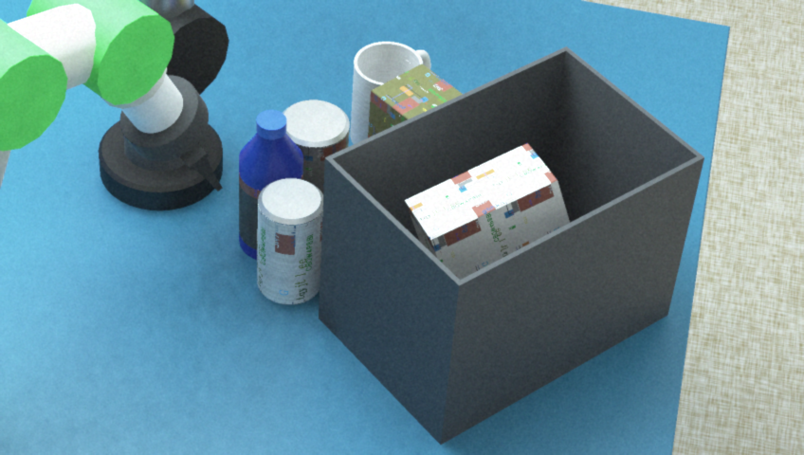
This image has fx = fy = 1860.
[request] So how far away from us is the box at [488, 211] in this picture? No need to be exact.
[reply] 171 centimeters from the camera.
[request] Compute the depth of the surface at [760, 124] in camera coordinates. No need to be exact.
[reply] I'd say 329 centimeters.
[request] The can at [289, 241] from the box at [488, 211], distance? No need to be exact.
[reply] Just about 22 centimeters.
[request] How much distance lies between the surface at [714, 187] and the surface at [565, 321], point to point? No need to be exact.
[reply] Somewhere around 144 centimeters.
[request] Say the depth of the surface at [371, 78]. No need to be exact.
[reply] 207 centimeters from the camera.
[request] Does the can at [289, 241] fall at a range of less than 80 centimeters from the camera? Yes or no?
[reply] No.
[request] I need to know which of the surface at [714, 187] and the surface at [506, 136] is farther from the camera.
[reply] The surface at [714, 187] is the more distant one.
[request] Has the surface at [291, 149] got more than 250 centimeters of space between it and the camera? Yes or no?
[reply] No.
